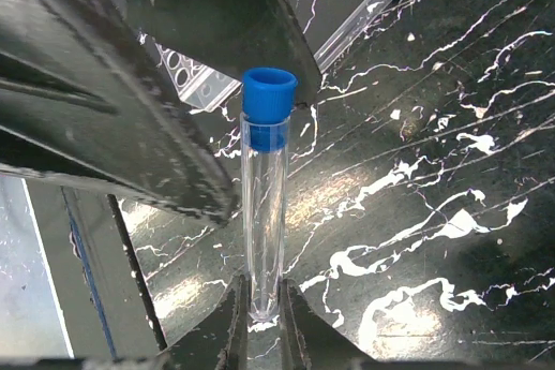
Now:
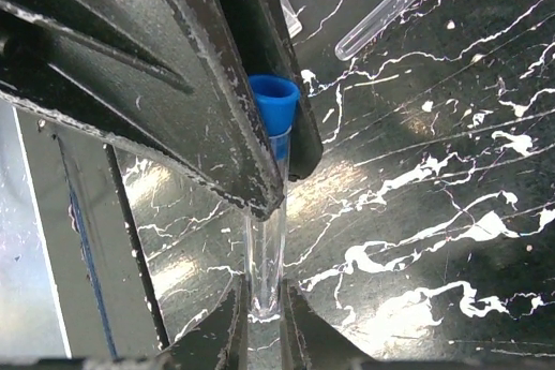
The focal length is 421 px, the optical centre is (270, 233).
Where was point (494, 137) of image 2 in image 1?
[459, 139]
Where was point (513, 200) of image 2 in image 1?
[481, 196]
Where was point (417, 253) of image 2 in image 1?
[396, 254]
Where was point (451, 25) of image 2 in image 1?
[411, 37]
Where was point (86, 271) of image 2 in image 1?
[89, 295]
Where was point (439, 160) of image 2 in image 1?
[410, 164]
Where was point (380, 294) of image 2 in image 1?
[365, 296]
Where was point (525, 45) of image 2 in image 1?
[480, 51]
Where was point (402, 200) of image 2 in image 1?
[378, 204]
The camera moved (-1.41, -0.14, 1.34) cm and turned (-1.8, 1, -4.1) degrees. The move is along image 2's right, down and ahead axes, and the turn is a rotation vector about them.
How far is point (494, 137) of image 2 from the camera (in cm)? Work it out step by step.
Same point in image 1: (459, 139)
Lens distortion: small
Without the rotation = (459, 139) rotated by (1.8, -1, 4.1) degrees = (458, 139)
Disparity in x = 458 − 494 = -36 px
Pixels from centre = 458 − 270 = 188 px
Depth = (focal length × move right − pixels from centre × move ahead) ÷ disparity = (421 × (-1.41) − 188 × 1.34) ÷ (-36) = (-593.61 − 251.92) ÷ (-36) = -845.53 ÷ (-36) = 23.5 cm
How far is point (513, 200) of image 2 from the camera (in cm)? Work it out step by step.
Same point in image 1: (481, 196)
Lens distortion: small
Without the rotation = (481, 196) rotated by (1.8, -1, 4.1) degrees = (475, 198)
Disparity in x = 475 − 513 = -38 px
Pixels from centre = 475 − 270 = 205 px
Depth = (focal length × move right − pixels from centre × move ahead) ÷ disparity = (421 × (-1.41) − 205 × 1.34) ÷ (-38) = (-593.61 − 274.7) ÷ (-38) = -868.31 ÷ (-38) = 22.9 cm
